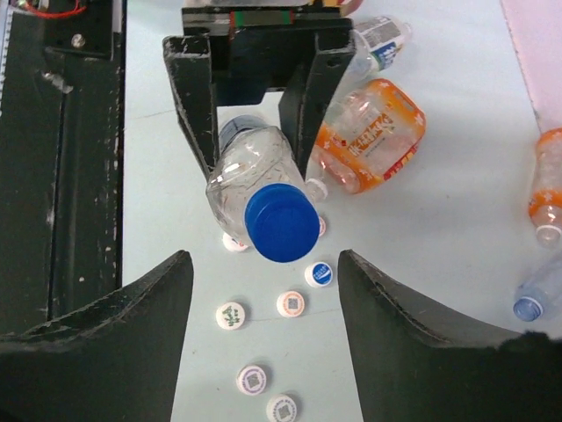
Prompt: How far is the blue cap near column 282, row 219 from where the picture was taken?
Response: Depth: 15.2 cm.

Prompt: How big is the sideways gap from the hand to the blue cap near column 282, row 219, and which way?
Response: 0.7 cm right, approximately.

